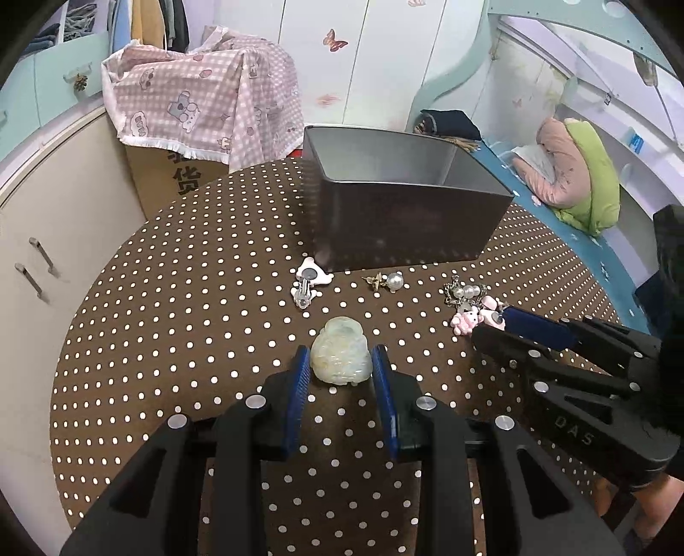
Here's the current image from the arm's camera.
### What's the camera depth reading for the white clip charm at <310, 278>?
Approx. 6.5in

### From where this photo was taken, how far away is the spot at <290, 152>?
Approx. 40.8in

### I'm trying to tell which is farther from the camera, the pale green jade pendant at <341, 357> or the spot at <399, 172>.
The spot at <399, 172>

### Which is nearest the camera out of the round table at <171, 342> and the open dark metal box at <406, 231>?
The round table

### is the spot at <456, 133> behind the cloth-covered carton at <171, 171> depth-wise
Yep

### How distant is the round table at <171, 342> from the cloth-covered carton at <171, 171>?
Approx. 31.8in

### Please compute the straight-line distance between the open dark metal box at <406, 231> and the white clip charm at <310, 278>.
Approx. 2.7in

